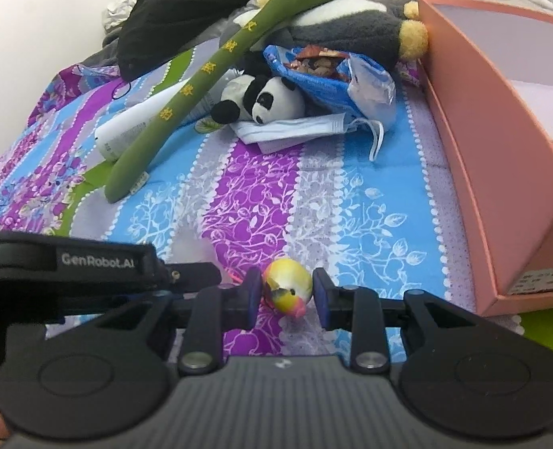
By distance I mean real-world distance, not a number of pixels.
### How long would a straight line from pixel (80,9) to pixel (257,122) be? A rough figure will do.
183 cm

### At what distance from the camera does pixel (359,43) appear? A rough figure will do.
27 cm

### Could you estimate how much farther pixel (44,121) is from the camera than pixel (257,122)? A rough figure will do.
27 cm

### Given pixel (80,9) and pixel (247,236), return the one farther from the camera.
pixel (80,9)

### Check which of pixel (524,176) and pixel (329,93) is farther from the camera.
pixel (329,93)

### Let me check the distance from pixel (329,93) to pixel (247,236). A rough figure will do.
14 cm

